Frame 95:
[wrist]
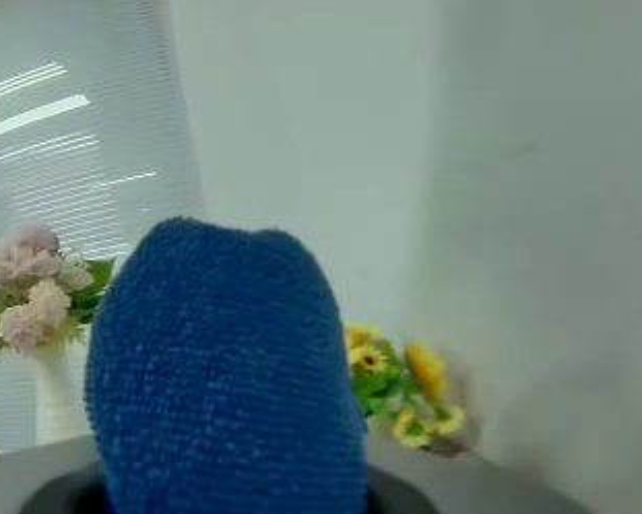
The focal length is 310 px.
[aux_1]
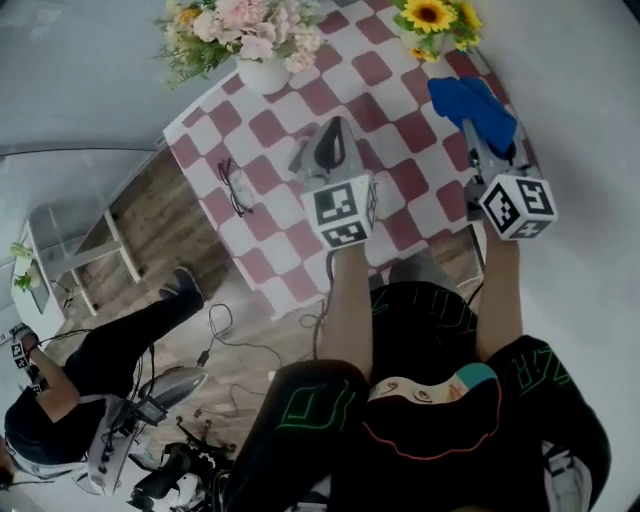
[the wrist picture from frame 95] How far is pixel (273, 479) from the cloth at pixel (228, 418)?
0.015 meters
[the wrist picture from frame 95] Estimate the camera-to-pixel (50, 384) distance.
0.279 meters
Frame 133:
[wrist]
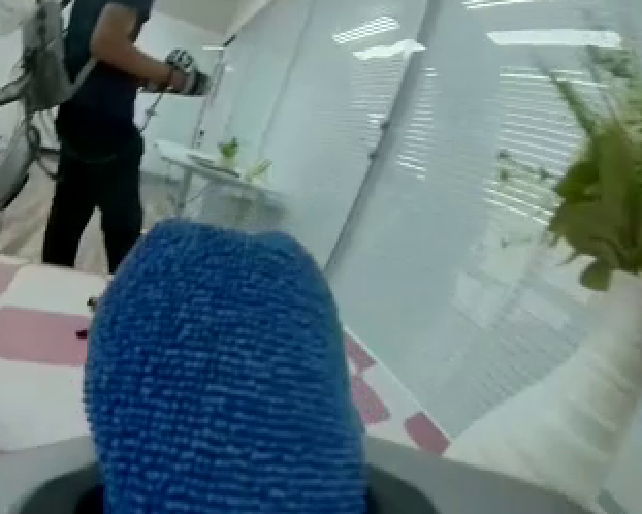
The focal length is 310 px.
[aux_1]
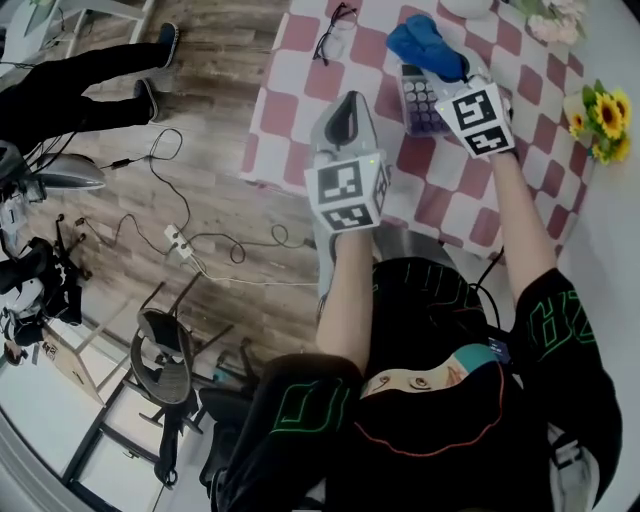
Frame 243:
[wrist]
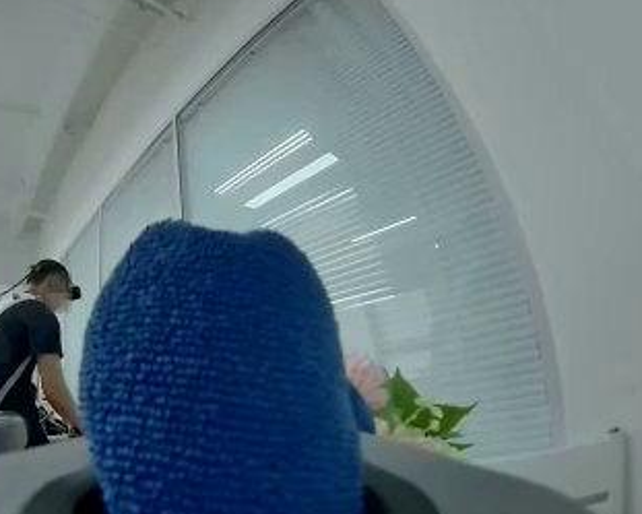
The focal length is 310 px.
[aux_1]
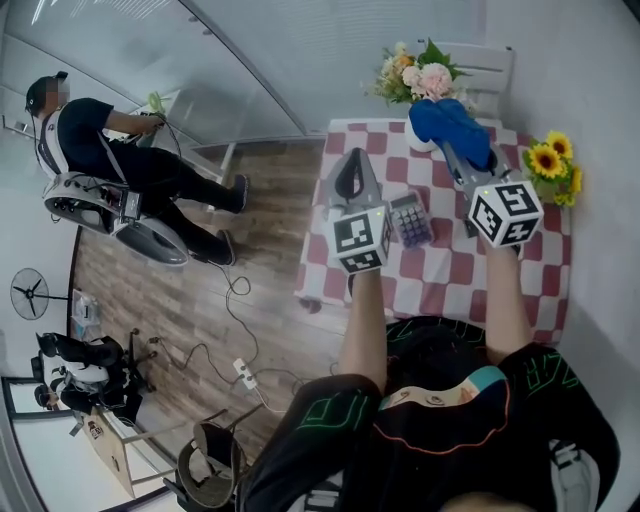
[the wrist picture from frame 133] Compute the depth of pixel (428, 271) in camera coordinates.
0.835 meters
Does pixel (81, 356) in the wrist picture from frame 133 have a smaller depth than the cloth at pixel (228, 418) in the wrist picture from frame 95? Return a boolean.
false
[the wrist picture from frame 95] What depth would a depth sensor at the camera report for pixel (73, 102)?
0.709 meters
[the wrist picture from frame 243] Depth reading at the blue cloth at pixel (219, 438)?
0.049 meters
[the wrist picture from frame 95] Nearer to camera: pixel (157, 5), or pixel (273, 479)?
pixel (273, 479)
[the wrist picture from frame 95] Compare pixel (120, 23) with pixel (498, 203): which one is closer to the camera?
pixel (498, 203)
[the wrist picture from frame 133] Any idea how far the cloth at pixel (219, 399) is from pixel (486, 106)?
0.947 meters
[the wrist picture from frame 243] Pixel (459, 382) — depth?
0.647 meters
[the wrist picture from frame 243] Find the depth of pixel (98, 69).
1.987 meters
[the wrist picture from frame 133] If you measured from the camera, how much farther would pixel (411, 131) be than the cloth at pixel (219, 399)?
0.911 meters
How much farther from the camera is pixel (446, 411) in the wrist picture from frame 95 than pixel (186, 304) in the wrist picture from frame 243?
0.243 meters
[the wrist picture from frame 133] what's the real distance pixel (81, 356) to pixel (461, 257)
0.787 meters
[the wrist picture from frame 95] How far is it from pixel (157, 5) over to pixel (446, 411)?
1.311 meters
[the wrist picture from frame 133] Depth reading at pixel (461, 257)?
0.767 meters
